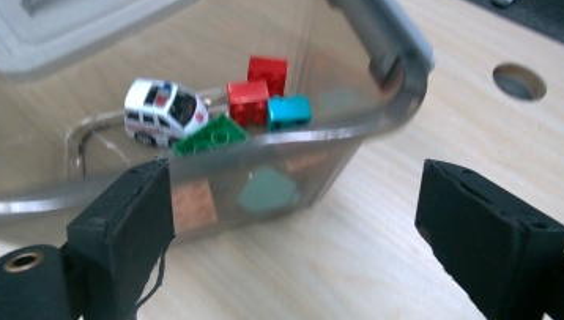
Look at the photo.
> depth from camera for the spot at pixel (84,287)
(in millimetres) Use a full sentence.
The spot at pixel (84,287) is at a depth of 63 millimetres.
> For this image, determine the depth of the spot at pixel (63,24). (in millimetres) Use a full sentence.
The z-distance from the camera to the spot at pixel (63,24) is 324 millimetres.
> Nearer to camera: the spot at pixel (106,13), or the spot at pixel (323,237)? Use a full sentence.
Checking the spot at pixel (106,13) against the spot at pixel (323,237), the one with less depth is the spot at pixel (323,237).
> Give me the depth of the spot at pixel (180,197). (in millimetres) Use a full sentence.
The depth of the spot at pixel (180,197) is 171 millimetres.
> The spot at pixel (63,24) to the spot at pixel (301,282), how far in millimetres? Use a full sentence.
The 3D distance between the spot at pixel (63,24) and the spot at pixel (301,282) comes to 329 millimetres.
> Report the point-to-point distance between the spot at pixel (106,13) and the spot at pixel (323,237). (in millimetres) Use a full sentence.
distance from the spot at pixel (106,13) to the spot at pixel (323,237) is roughly 307 millimetres
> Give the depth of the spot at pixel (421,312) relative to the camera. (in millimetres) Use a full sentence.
The camera's distance to the spot at pixel (421,312) comes out to 230 millimetres.
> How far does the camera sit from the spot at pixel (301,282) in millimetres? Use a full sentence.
The camera is separated from the spot at pixel (301,282) by 233 millimetres.
